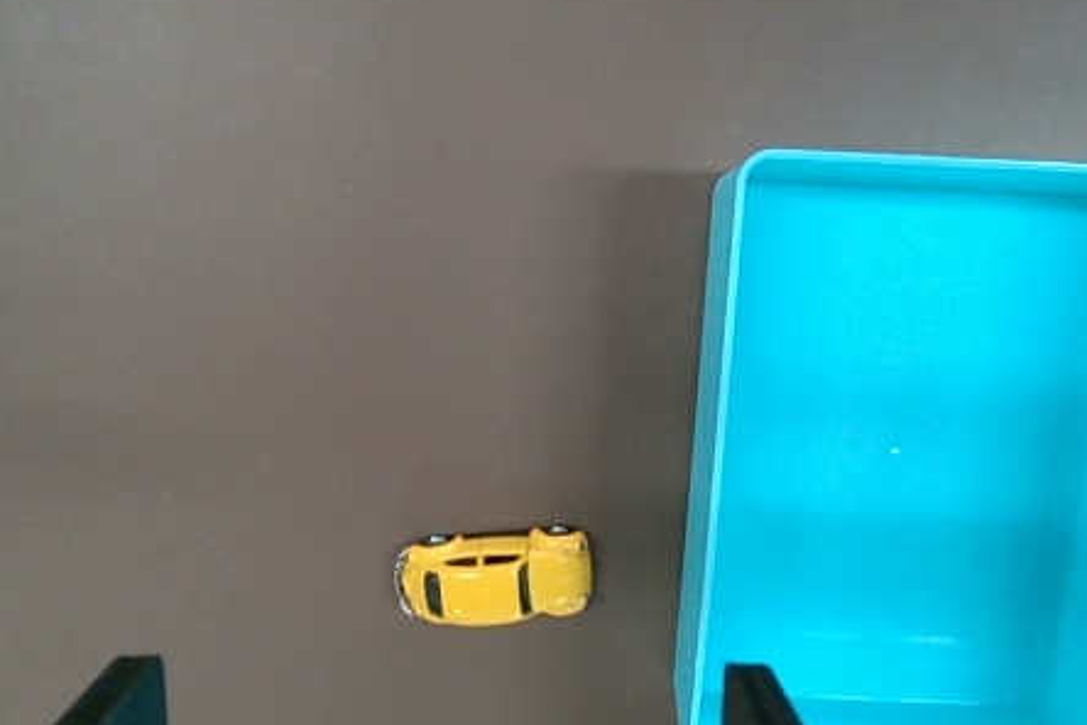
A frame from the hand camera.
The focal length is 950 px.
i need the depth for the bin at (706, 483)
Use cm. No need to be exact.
44 cm
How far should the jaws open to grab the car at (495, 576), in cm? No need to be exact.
5 cm
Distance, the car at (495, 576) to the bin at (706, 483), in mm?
133 mm
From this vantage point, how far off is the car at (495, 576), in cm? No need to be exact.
51 cm
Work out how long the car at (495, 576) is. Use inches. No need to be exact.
4 in
